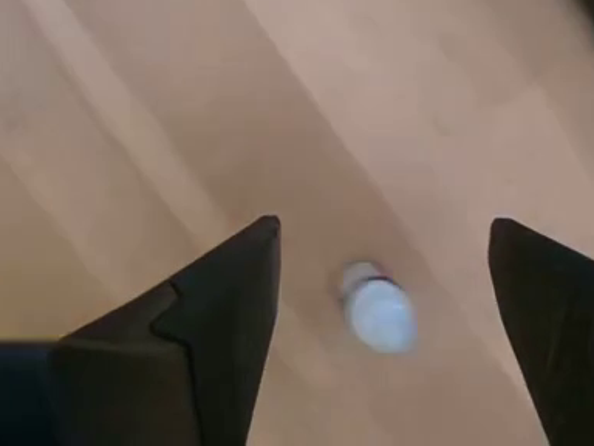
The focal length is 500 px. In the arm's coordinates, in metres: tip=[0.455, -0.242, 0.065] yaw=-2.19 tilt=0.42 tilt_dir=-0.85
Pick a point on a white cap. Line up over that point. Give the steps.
White cap: pixel (379, 305)
Going straight down, the gripper lands at: (355, 230)
Gap right in the picture: about 0.003 m
Gap up in the picture: about -0.019 m
Picture right, in the arm's axes = (cos(yaw), sin(yaw)) = (cos(-2.19), sin(-2.19)) = (-0.580, -0.814)
Picture up, in the arm's axes = (-sin(yaw), cos(yaw)) = (0.814, -0.580)
Move = gap right * picture right + gap up * picture up = 0.003 * (-0.580, -0.814) + (-0.019) * (0.814, -0.580) = (-0.017, 0.009) m
Goal = tip + move = (0.455, -0.242) + (-0.017, 0.009) = (0.438, -0.233) m
Distance to move = sqrt((-0.017)^2 + 0.009^2) = 0.019 m
Lined up before the move (within 0.02 m)? 0.019 < 0.02, so yes
